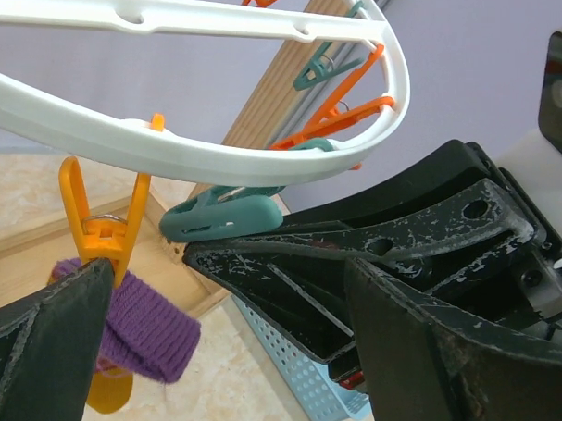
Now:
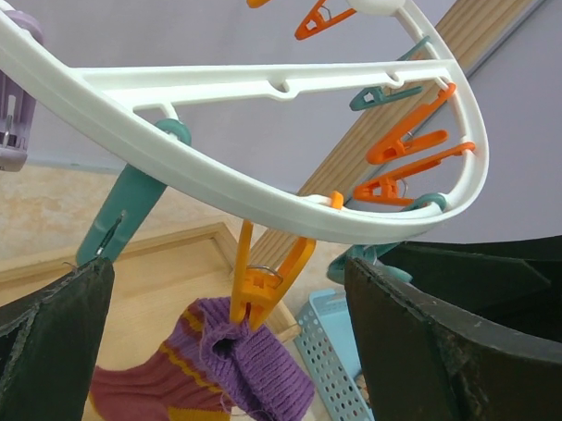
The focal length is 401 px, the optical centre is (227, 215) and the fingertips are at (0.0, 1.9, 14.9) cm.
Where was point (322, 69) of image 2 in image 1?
[193, 6]
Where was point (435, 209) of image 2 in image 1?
[316, 151]
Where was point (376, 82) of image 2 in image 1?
[276, 33]
